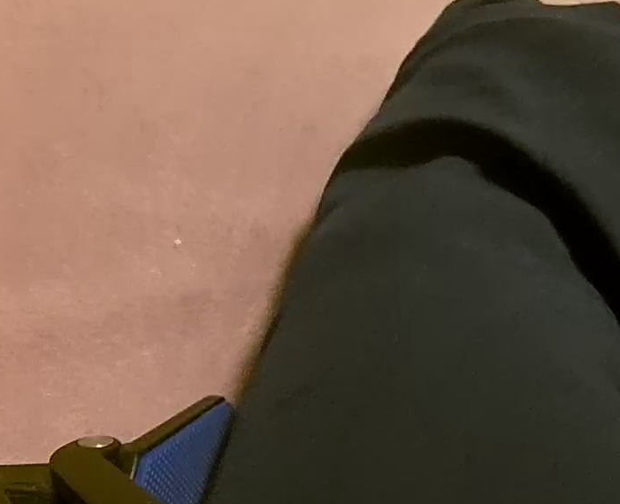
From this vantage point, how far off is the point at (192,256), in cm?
19.7 cm
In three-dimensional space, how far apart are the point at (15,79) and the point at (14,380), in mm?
116 mm
